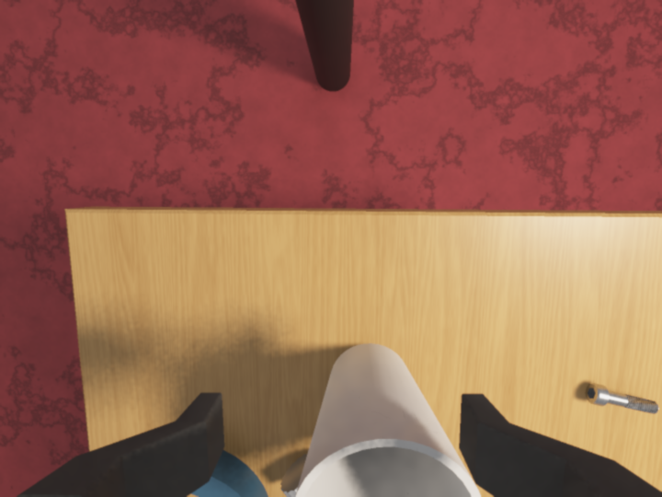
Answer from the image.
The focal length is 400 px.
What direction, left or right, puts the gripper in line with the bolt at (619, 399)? Right
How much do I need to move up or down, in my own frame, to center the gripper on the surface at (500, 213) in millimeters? 62 mm up
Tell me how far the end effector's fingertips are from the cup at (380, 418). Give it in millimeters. 24 mm
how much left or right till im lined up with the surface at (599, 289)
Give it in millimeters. 152 mm to the right
